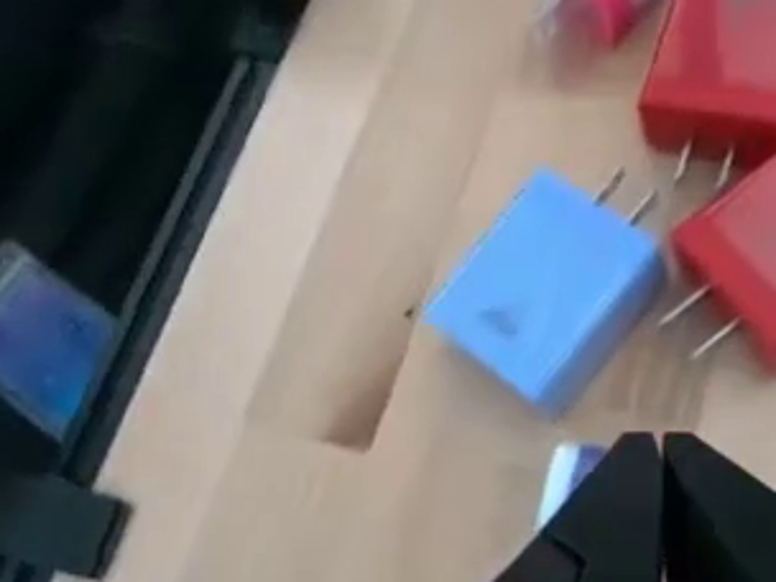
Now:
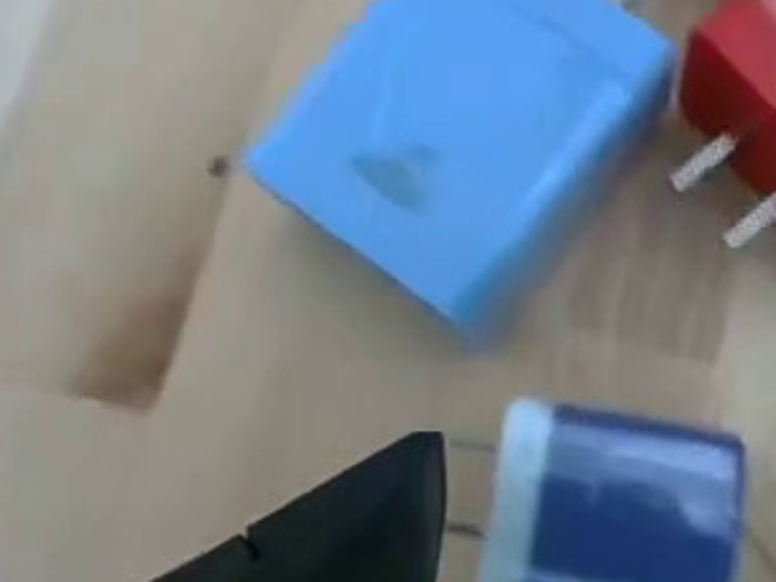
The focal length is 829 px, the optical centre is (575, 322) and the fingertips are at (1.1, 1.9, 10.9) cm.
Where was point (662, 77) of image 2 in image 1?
[656, 260]
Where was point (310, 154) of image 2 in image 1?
[458, 309]
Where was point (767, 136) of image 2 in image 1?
[717, 294]
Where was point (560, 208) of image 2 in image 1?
[594, 337]
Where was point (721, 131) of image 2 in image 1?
[699, 288]
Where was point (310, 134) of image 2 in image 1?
[458, 297]
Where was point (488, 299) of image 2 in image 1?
[555, 391]
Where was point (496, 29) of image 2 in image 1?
[559, 239]
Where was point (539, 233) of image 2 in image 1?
[583, 352]
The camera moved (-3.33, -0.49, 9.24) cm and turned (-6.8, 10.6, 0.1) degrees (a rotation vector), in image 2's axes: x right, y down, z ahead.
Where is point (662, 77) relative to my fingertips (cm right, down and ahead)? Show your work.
Same point in image 1: (656, 260)
Lens distortion: small
Without the rotation = (656, 260) rotated by (6.8, -10.6, -0.1) degrees = (502, 160)
Parallax in x = 502 − 662 = -160 px
Pixels from centre = 502 − 575 = -73 px
Depth = (focal length × move right − pixels from centre × move ahead) / parallax = (829 × (-3.33) − (-73) × 9.24) / (-160) = (-2760.57 − (-674.52)) / (-160) = -2086.05 / (-160) = 13.0 cm
Right of the camera = (x − centre x) × depth / focal length = (662 − 575) × 13.0 / 829 = 1.4 cm
Down from the camera = (y − centre y) × depth / focal length = (77 − 322) × 13.0 / 829 = -3.8 cm
From the fingertips = (right, down, depth) − fingertips = (1.4, -3.8, 13.0) − (1.1, 1.9, 10.9) = (0.3, -5.7, 2.1) cm
Would the fingertips close on that exact spot? no
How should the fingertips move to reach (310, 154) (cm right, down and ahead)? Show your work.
Same point in image 1: (458, 309)
Lens distortion: small
Without the rotation = (458, 309) rotated by (6.8, -10.6, -0.1) degrees = (293, 207)
Parallax in y = 207 − 154 = 53 px
Pixels from centre = 207 − 322 = -115 px
Depth = (focal length × move down − pixels from centre × move ahead) / parallax = (829 × (-0.49) − (-115) × 9.24) / 53 = (-406.21 − (-1062.6)) / 53 = 656.39 / 53 = 12.4 cm
Right of the camera = (x − centre x) × depth / focal length = (310 − 575) × 12.4 / 829 = -4.0 cm
Down from the camera = (y − centre y) × depth / focal length = (154 − 322) × 12.4 / 829 = -2.5 cm
From the fingertips = (right, down, depth) − fingertips = (-4.0, -2.5, 12.4) − (1.1, 1.9, 10.9) = (-5.1, -4.4, 1.5) cm
Would the fingertips close on that exact spot? no
